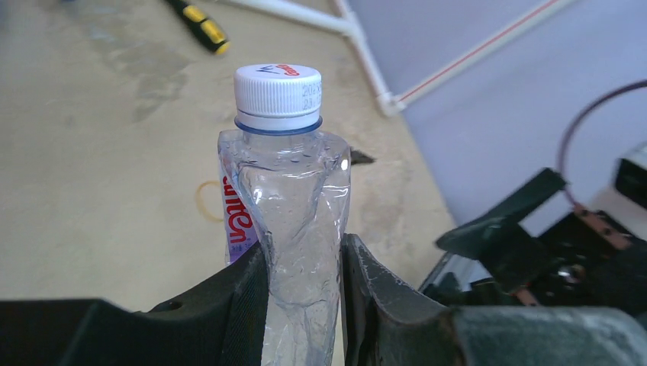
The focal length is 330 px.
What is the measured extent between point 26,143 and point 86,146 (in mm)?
39

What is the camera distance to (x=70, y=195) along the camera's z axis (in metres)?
0.266

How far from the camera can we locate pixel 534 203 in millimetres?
253

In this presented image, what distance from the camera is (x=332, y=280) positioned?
0.446 ft

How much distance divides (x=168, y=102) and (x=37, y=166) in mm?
138

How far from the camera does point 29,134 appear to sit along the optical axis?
26.1 cm

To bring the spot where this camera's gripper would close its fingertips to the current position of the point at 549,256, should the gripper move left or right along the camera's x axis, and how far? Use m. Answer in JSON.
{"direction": "right", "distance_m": 0.168}

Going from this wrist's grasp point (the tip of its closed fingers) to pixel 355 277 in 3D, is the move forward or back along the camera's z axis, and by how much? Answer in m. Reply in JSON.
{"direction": "back", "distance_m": 0.032}

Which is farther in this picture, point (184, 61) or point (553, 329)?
point (184, 61)

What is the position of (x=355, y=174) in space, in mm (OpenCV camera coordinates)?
(44, -18, 551)

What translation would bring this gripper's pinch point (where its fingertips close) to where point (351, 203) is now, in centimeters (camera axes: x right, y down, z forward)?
(4.4, 0.3, 37.0)

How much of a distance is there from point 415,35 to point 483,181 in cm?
37.3

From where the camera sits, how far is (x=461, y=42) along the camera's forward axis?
70.6 centimetres

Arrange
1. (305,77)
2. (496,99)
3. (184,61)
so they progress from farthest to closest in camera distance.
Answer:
(496,99) → (184,61) → (305,77)

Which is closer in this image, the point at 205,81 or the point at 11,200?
the point at 11,200

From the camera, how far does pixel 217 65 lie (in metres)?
0.427

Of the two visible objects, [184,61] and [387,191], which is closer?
[184,61]

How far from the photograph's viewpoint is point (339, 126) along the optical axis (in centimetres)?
56.8

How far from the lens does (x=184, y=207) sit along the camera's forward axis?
0.328 m

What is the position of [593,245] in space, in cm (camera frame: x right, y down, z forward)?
(19.1, 4.3, 23.4)

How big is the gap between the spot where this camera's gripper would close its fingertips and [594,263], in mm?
211

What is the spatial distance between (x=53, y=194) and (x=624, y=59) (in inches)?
32.26

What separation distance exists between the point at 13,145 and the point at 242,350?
11.34 inches

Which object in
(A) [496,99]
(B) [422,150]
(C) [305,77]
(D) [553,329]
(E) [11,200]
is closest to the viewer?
(D) [553,329]

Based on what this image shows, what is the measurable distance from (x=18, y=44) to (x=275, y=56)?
310mm

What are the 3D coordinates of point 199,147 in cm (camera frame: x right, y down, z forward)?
(-14.4, -4.3, 36.5)

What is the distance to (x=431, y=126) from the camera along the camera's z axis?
0.794 m
